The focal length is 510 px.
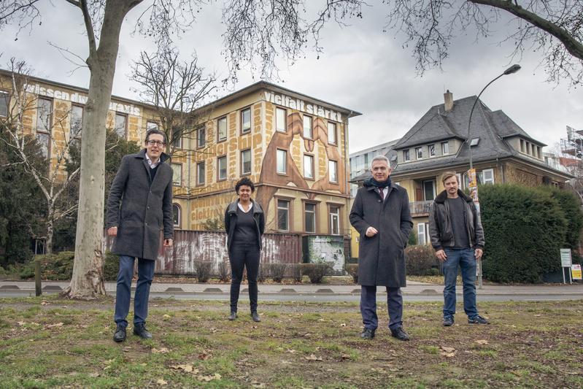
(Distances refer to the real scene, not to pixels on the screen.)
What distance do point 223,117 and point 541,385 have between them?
134ft

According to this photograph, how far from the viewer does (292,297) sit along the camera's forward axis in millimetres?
14234

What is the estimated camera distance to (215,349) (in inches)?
196

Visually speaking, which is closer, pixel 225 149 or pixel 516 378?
pixel 516 378

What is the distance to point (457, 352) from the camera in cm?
519

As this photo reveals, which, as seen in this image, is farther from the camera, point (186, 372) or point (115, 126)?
point (115, 126)

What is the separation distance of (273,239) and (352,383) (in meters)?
22.3

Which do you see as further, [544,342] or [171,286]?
[171,286]

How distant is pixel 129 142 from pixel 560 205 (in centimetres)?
2689

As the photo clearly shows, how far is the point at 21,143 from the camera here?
28000 mm

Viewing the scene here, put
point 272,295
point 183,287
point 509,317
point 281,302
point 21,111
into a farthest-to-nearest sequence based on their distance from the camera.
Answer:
point 21,111 → point 183,287 → point 272,295 → point 281,302 → point 509,317

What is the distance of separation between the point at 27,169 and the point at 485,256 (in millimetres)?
24958

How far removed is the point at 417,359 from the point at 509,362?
83 centimetres

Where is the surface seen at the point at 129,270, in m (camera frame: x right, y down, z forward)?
(-1.73, 0.81, 5.41)

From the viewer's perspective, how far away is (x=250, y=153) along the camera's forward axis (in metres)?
39.8

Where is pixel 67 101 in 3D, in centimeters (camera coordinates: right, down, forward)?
(-1752, -730, 3962)

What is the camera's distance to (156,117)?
131ft

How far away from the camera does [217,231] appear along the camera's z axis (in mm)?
24484

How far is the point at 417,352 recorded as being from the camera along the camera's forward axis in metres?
5.24

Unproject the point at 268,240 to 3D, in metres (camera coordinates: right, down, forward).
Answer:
(-1.20, 2.36, 26.03)

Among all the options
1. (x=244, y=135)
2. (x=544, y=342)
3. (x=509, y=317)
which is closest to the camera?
(x=544, y=342)

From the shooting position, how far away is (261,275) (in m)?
21.7

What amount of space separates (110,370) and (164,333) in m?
1.75
